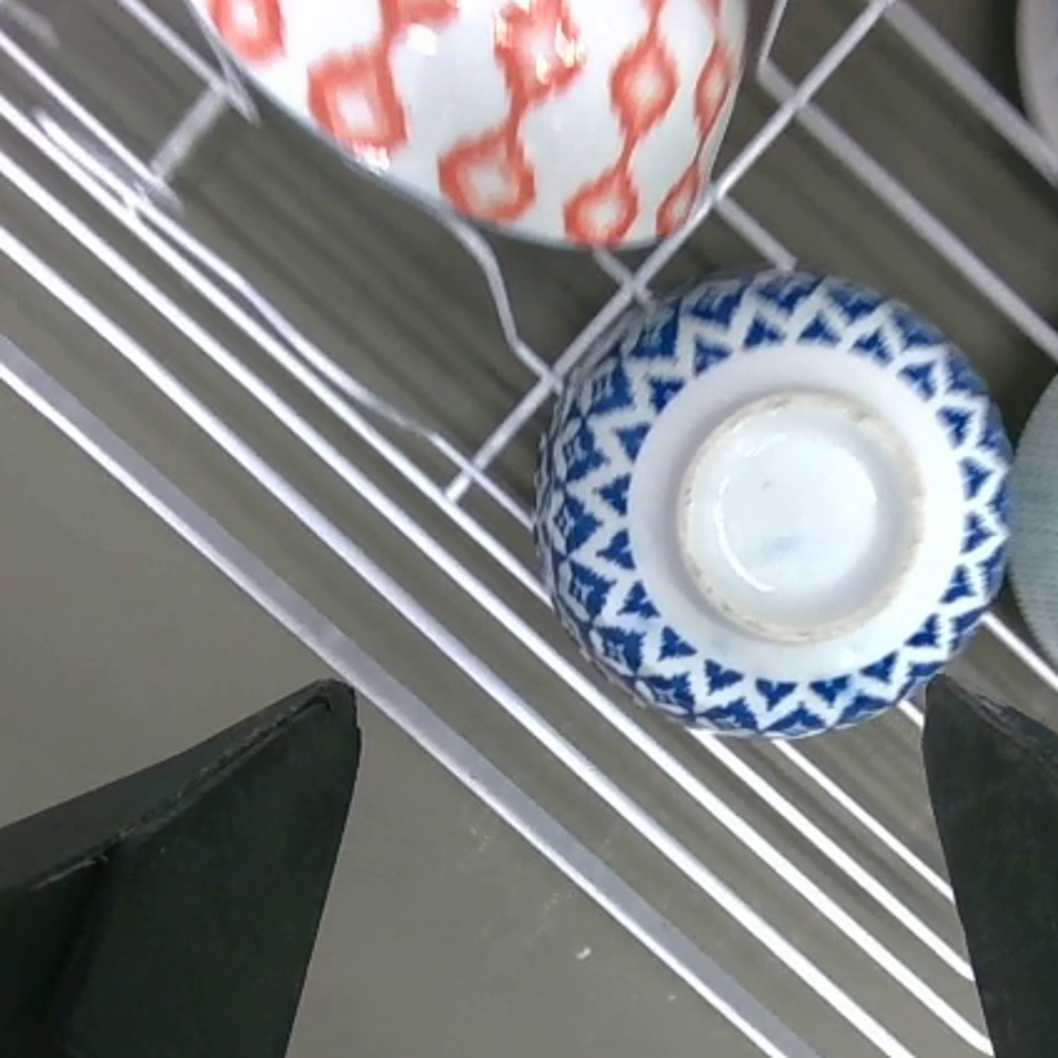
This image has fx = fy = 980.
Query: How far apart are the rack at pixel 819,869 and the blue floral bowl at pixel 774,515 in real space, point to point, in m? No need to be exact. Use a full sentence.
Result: The blue floral bowl at pixel 774,515 lies at a distance from the rack at pixel 819,869 of about 0.14 m.
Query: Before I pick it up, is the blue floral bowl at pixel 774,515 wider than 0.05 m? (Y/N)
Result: Y
